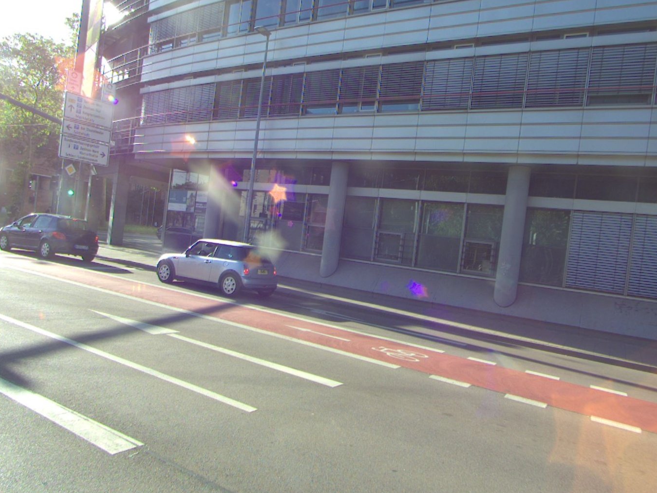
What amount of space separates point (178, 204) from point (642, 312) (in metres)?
19.9

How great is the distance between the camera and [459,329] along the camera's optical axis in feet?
38.5

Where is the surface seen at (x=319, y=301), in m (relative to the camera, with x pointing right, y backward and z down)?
(-0.25, -13.75, 1.53)

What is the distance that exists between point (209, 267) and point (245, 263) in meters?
1.11

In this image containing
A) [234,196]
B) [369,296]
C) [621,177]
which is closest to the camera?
[621,177]

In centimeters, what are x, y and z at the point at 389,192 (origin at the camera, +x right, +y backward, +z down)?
(206, -1640, -178)

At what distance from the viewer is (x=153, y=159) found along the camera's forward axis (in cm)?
2194

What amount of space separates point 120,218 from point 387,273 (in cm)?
1753

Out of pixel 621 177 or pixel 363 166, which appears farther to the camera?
pixel 363 166

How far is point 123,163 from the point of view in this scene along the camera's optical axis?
26680 mm

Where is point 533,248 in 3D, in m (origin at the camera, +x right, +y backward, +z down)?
(6.08, -14.29, 0.04)

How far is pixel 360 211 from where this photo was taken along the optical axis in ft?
57.2

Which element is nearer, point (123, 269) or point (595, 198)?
point (595, 198)

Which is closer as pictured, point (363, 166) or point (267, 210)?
point (363, 166)

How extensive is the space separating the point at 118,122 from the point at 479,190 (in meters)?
21.2

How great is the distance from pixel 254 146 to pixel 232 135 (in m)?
1.74

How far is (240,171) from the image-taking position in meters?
20.3

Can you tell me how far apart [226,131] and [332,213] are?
227 inches

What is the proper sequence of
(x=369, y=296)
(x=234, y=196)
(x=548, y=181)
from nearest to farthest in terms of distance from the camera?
(x=548, y=181) < (x=369, y=296) < (x=234, y=196)

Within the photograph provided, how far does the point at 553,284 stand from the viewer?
1397 cm

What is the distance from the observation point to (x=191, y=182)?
23.6 meters

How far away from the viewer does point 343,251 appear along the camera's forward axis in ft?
57.3

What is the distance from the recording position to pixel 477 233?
15282 mm
